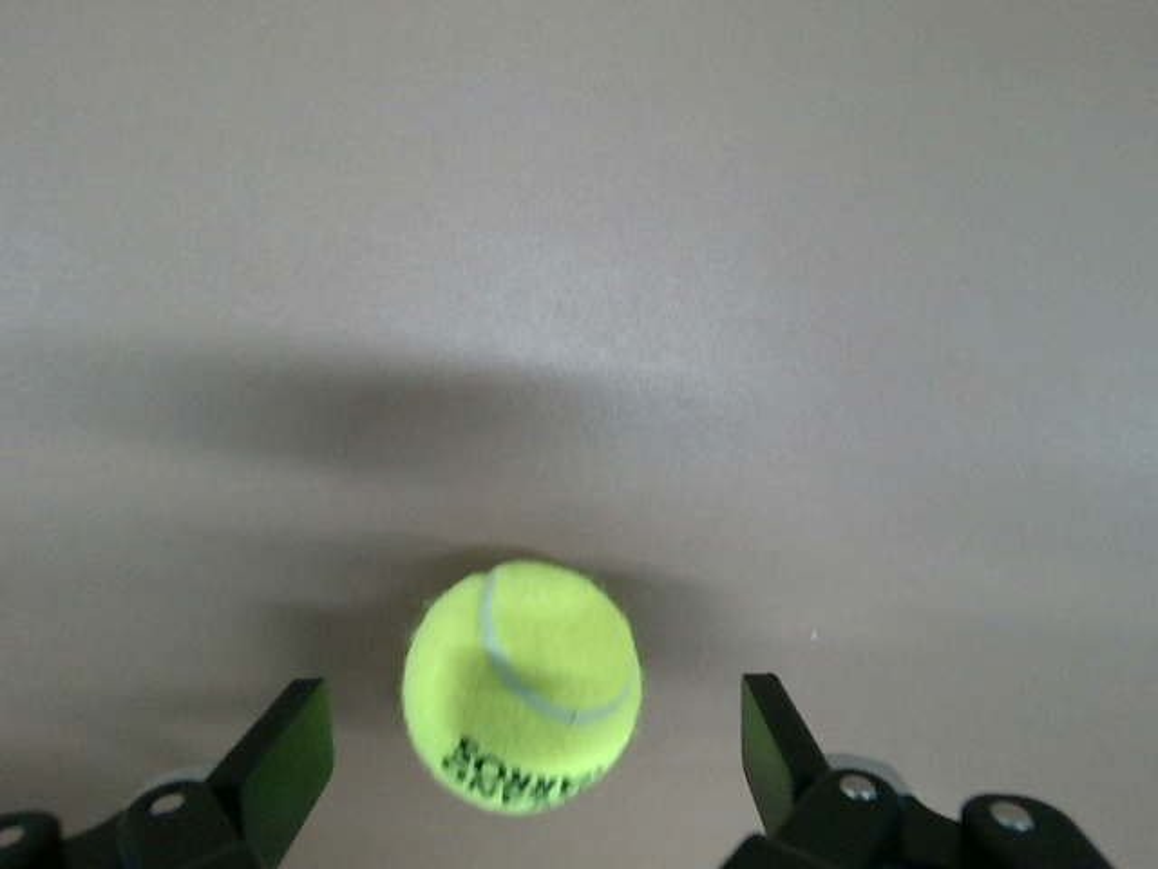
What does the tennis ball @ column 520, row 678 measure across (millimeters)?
Looks like 66mm.
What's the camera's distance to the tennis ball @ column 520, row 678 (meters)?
About 0.178m.
